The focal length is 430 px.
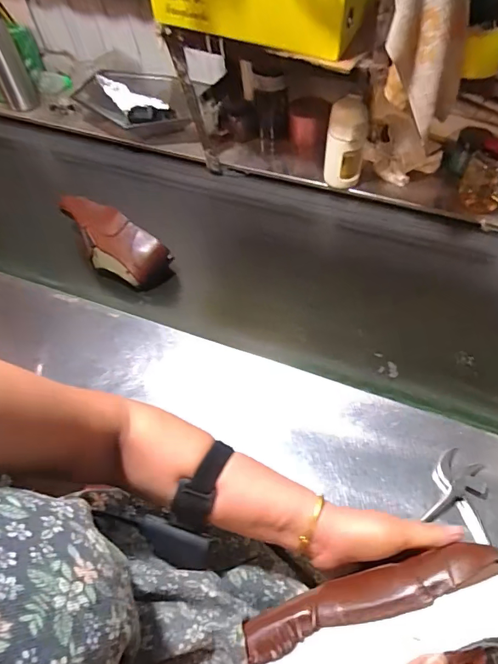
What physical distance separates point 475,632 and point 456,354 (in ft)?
1.456

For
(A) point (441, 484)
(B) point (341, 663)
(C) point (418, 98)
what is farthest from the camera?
(C) point (418, 98)

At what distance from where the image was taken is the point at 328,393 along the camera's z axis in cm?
60.8

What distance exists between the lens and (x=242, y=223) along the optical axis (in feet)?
3.106

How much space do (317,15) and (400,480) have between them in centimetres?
69.8

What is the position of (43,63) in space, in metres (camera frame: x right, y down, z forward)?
(-0.548, -0.714, 1.288)

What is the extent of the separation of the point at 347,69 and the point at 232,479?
0.676 meters

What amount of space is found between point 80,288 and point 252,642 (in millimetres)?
676

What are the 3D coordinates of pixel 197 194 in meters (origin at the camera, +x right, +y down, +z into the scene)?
(-0.111, -0.301, 1.010)

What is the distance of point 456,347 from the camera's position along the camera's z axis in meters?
0.675

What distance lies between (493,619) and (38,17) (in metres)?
1.510

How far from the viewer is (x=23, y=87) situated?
118.1 cm

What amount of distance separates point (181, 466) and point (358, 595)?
0.182 metres

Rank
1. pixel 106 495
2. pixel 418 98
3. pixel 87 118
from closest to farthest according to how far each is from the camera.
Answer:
pixel 106 495, pixel 418 98, pixel 87 118

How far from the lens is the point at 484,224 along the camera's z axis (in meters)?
0.871

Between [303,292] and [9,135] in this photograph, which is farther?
[9,135]

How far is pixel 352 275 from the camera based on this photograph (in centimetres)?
80.6

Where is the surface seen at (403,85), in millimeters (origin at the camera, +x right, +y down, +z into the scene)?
(228, -355, 652)

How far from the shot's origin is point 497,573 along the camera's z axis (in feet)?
1.018

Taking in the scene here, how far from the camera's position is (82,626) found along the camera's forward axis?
8.52 inches

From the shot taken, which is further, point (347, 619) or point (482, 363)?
point (482, 363)

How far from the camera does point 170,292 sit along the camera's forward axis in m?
0.842

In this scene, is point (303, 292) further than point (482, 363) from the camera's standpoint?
Yes
